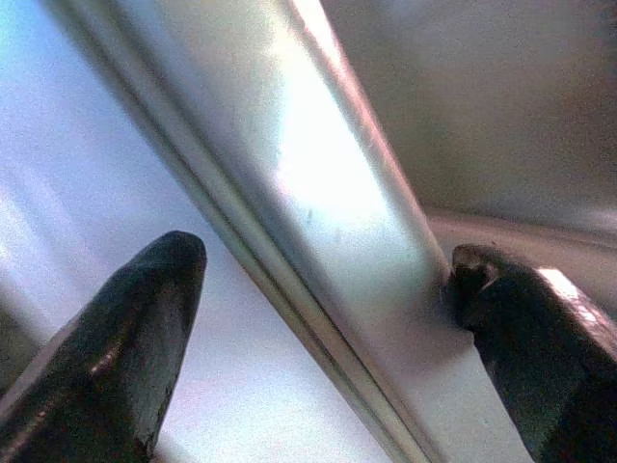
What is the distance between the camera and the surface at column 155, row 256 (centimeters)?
8 centimeters
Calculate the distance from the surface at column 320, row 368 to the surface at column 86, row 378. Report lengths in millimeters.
57 millimeters
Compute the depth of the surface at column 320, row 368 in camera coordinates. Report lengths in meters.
0.10 meters
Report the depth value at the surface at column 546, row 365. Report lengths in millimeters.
65 millimeters
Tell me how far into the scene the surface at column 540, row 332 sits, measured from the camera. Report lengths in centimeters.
7 centimeters
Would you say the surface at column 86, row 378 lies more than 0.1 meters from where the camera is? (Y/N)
N
